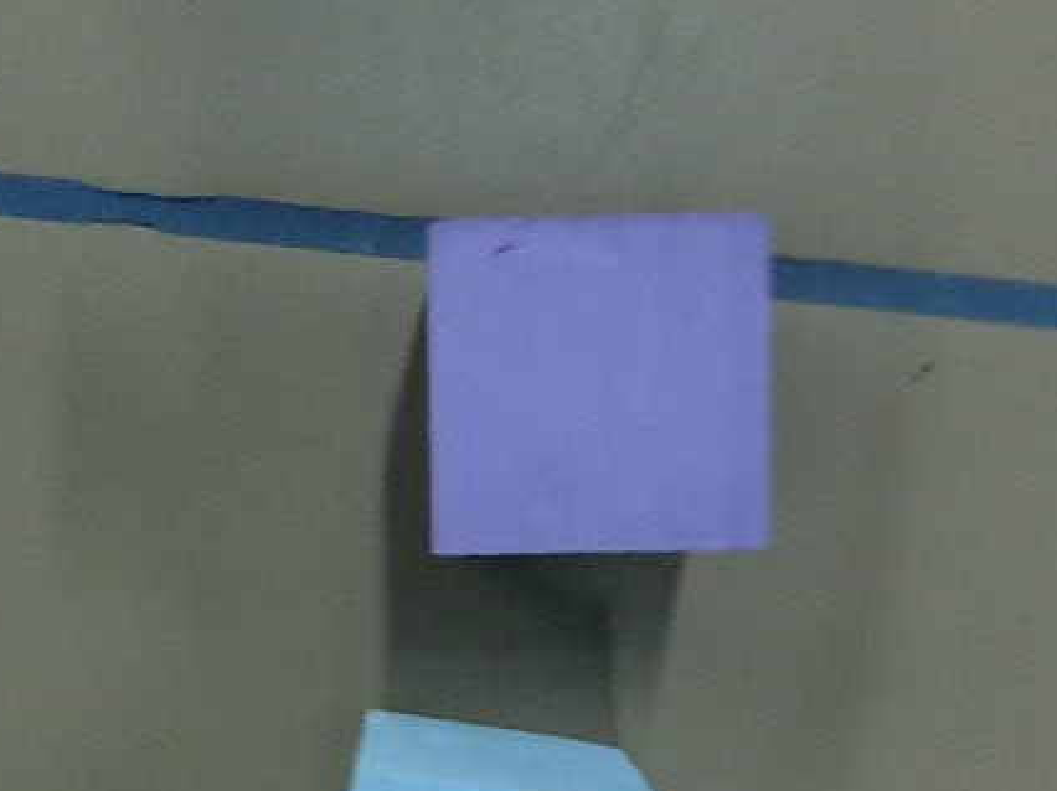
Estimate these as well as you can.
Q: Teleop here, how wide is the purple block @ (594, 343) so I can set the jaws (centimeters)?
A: A grasp on the purple block @ (594, 343) requires a jaw opening of about 6.0 centimeters.
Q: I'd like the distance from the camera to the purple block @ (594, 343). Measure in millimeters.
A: The depth of the purple block @ (594, 343) is 203 millimeters.
